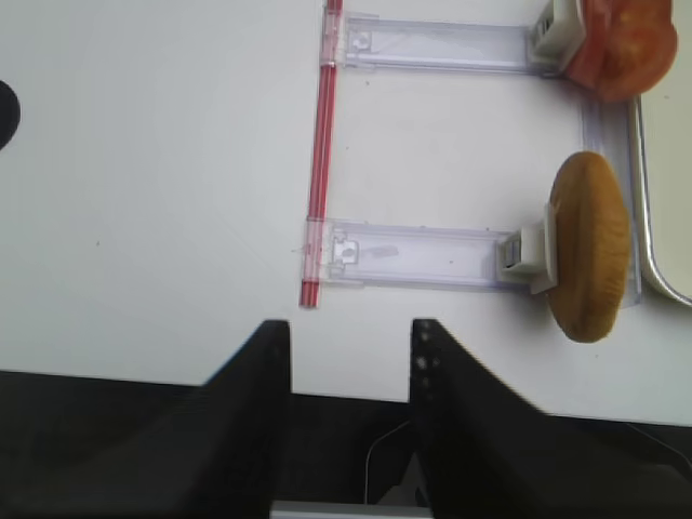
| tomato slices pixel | 625,49 |
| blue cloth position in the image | Blue cloth not visible. |
